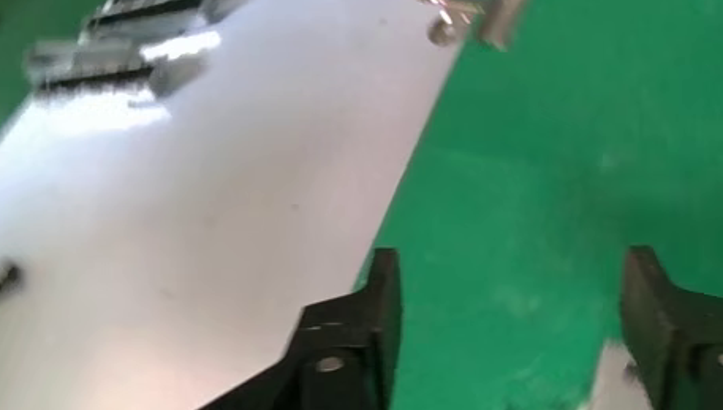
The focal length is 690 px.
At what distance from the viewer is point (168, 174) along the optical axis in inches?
22.16

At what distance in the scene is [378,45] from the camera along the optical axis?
563mm

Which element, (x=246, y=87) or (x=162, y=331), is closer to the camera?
(x=162, y=331)

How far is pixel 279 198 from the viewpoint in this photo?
504 millimetres

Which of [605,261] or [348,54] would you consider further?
[348,54]

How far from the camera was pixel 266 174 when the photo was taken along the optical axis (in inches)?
20.58

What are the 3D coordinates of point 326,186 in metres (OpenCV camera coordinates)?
(-0.022, -0.013, 0.494)

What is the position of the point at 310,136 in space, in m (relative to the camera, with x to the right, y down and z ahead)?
(-0.035, -0.050, 0.529)

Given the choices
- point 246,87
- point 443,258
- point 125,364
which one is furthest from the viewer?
point 246,87

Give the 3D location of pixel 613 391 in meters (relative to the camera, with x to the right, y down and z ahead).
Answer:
(0.085, 0.063, 0.221)

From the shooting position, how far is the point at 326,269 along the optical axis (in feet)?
1.483

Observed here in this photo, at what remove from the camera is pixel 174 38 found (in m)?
0.667

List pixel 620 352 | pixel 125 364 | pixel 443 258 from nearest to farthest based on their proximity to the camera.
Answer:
1. pixel 620 352
2. pixel 443 258
3. pixel 125 364

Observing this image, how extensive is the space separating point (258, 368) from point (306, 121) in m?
0.199

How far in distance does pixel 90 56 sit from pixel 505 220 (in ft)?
1.663

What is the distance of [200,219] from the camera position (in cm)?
52.2

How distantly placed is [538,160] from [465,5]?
0.117 meters

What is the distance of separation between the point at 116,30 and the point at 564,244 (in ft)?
1.808

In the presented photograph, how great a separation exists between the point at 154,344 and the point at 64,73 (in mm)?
313

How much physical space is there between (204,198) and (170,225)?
0.103 ft

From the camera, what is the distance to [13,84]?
232.2 cm

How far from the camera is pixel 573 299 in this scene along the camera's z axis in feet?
0.819

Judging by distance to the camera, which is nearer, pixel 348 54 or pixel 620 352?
pixel 620 352
